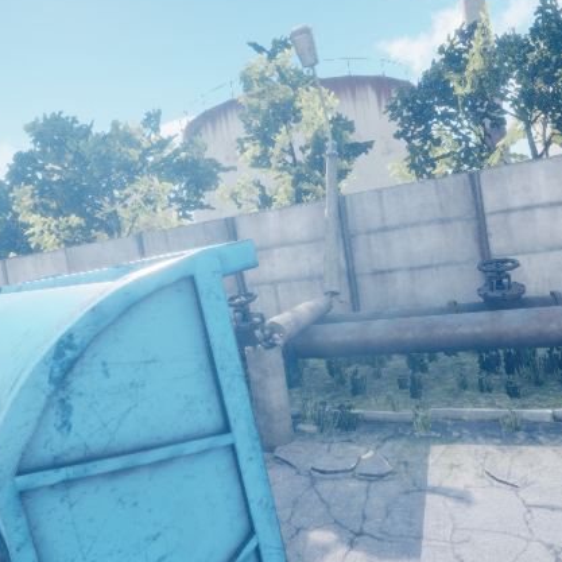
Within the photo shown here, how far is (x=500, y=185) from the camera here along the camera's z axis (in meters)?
8.81

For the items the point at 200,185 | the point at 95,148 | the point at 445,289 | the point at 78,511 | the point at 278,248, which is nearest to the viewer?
the point at 78,511

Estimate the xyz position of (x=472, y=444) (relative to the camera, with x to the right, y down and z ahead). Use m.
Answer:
(2.38, 2.01, 5.47)

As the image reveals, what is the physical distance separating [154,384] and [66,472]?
534 mm

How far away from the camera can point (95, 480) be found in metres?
2.07

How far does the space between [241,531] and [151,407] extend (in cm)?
100

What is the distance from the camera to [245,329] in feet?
25.7

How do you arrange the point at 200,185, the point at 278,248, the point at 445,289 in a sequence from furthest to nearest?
1. the point at 200,185
2. the point at 278,248
3. the point at 445,289

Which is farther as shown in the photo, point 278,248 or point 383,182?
point 383,182

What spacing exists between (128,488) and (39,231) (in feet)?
57.2

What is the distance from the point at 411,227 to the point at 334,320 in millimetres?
2956

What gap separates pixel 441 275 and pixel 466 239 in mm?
945

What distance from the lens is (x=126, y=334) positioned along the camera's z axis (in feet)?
7.18

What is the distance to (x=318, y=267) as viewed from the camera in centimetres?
1047

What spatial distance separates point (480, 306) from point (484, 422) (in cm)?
222

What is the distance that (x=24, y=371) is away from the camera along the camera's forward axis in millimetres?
2104

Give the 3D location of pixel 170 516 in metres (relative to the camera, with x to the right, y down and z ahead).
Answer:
(-0.58, 1.23, 2.32)

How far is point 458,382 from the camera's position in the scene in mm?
7215

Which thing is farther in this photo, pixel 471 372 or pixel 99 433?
pixel 471 372

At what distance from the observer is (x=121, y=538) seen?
2.14 metres

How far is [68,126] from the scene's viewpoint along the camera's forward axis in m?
14.7

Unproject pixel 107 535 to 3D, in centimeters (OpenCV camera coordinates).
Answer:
(-82, 119, 209)

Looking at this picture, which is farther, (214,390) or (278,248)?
(278,248)
